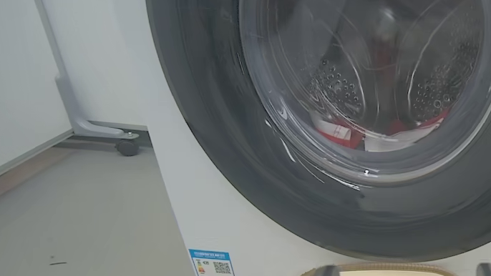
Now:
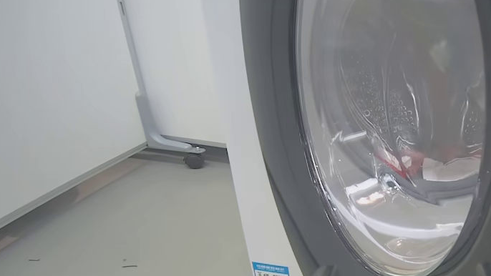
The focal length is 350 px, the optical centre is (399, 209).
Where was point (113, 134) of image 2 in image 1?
[32, 121]
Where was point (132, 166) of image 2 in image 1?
[58, 156]
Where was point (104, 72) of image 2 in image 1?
[16, 52]
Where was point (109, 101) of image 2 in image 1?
[24, 85]
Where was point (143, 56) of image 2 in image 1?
[60, 33]
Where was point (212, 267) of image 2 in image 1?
[151, 260]
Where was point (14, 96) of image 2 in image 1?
out of view
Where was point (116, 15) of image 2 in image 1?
out of view
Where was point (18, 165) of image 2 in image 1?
out of view
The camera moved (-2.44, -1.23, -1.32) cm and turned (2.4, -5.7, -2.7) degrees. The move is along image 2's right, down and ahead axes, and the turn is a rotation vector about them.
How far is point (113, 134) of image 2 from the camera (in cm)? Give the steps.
Same point in image 1: (32, 121)
Lens distortion: too large to triangulate
Depth by eye ≈ 75.7 cm
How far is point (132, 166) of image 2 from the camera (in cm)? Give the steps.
Same point in image 1: (58, 156)
Lens distortion: too large to triangulate
Depth by eye ≈ 82.8 cm
